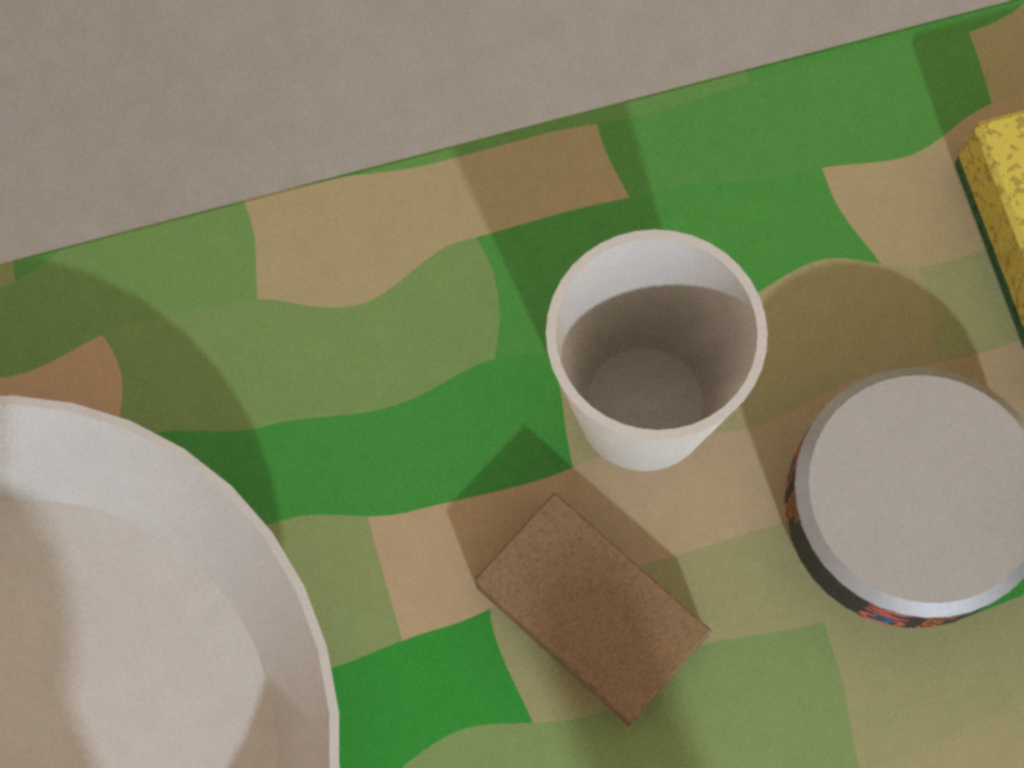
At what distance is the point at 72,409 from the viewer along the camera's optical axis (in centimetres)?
52.7

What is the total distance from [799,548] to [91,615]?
0.25 m

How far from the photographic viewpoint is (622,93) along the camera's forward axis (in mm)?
1426

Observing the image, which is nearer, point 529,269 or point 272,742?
point 272,742

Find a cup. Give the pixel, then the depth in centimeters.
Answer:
(654, 344), 56.5 centimeters

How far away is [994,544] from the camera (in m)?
0.51

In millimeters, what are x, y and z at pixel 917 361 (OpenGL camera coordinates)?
(146, 8, -568)

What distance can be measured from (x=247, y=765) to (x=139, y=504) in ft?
0.32

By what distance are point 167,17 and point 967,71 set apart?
3.344ft

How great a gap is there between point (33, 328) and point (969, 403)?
0.34 metres

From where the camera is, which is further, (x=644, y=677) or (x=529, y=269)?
(x=529, y=269)

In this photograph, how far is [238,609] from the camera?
54.5 cm

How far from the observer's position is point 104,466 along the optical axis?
0.54 meters

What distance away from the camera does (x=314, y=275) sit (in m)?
0.59

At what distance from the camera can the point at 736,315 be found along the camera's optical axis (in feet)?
1.65

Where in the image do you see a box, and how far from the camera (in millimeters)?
(591, 608), 527 millimeters

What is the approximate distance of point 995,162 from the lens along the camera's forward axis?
553 millimetres

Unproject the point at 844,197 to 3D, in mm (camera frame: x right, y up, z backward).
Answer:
(124, 69, -587)

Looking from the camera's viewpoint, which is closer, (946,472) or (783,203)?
(946,472)
